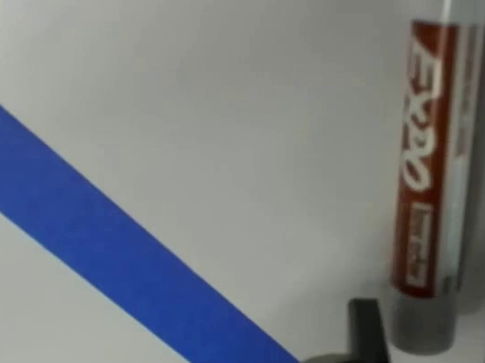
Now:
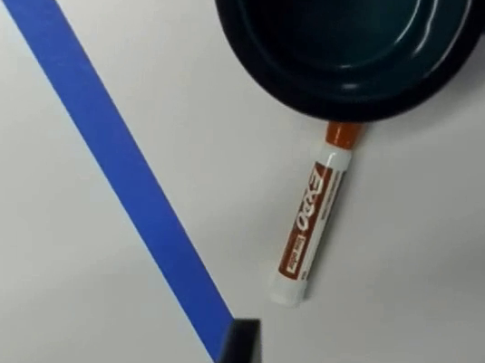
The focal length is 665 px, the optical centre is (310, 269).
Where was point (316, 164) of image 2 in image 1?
[416, 25]
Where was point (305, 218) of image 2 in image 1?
[421, 163]
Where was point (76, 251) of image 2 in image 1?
[7, 351]
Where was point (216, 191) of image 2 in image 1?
[212, 164]
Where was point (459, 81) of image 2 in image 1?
out of view
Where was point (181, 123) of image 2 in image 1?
[83, 41]
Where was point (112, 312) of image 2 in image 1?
out of view
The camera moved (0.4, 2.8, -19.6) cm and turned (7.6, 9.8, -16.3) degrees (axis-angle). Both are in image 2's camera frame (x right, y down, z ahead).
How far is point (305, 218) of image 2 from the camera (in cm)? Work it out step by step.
In image 1: (421, 163)
Lens distortion: small
Without the rotation = (421, 163) rotated by (-7.6, -9.8, 16.3) degrees = (319, 271)
Parallax in y = 271 − 218 = 53 px
Pixels from centre = 271 − 269 = 2 px
Depth = (focal length × move down − pixels from centre × move ahead) ÷ parallax = (665 × 2.8 − 2 × (-19.6)) ÷ 53 = (1862 − (-39.2)) ÷ 53 = 1901.2 ÷ 53 = 35.9 cm
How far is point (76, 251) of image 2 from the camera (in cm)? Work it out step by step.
In image 1: (7, 351)
Lens distortion: small
Without the rotation = (7, 351) rotated by (-7.6, -9.8, 16.3) degrees = (-176, 337)
Parallax in x = -176 − 76 = -252 px
Pixels from centre = -176 − 310 = -486 px
Depth = (focal length × move right − pixels from centre × move ahead) ÷ parallax = (665 × 0.4 − (-486) × (-19.6)) ÷ (-252) = (266 − 9525.6) ÷ (-252) = -9259.6 ÷ (-252) = 36.7 cm
